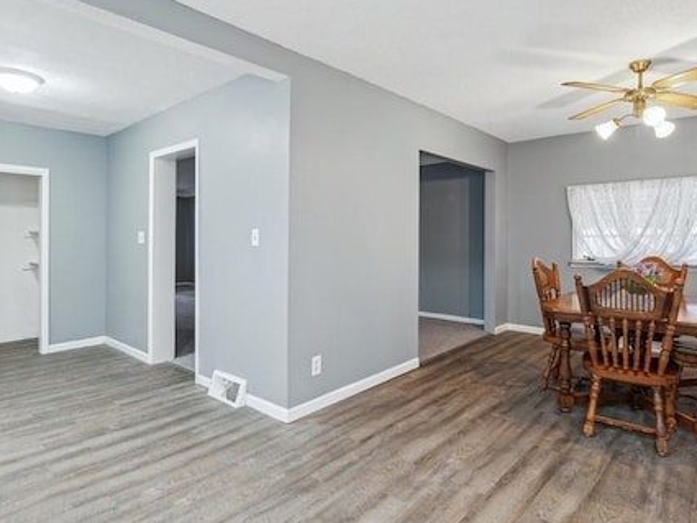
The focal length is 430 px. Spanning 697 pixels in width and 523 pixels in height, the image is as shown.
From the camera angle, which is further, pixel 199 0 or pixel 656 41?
pixel 656 41

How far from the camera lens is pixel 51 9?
232 cm

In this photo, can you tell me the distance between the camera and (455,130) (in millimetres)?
4706

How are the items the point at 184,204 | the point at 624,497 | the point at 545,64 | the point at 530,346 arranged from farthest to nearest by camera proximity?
the point at 184,204 → the point at 530,346 → the point at 545,64 → the point at 624,497

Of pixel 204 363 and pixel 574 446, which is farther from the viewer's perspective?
pixel 204 363

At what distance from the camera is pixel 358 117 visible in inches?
137

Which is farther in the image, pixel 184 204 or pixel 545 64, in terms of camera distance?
pixel 184 204

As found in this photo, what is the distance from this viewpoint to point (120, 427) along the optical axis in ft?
9.56

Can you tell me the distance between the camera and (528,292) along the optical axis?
5.80 meters

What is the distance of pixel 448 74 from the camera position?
133 inches

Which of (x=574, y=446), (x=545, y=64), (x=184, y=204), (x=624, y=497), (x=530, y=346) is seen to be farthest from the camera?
(x=184, y=204)

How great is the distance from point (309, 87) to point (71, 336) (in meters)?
4.00

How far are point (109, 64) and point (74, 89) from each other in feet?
2.42

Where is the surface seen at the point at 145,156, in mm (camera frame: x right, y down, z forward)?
(-2124, -1101, 4443)

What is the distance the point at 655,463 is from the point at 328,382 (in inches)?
80.2

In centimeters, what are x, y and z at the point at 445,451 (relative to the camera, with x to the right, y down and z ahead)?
(56, 111, 261)

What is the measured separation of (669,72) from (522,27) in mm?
1594

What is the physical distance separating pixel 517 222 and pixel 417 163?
7.76 ft

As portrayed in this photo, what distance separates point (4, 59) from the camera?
2.94m

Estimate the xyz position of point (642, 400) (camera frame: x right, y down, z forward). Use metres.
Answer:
(2.09, 0.99, 3.19)

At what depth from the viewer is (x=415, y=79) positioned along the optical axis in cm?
349

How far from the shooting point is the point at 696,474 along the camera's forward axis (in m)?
2.38

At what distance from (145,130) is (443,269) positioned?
14.9 ft
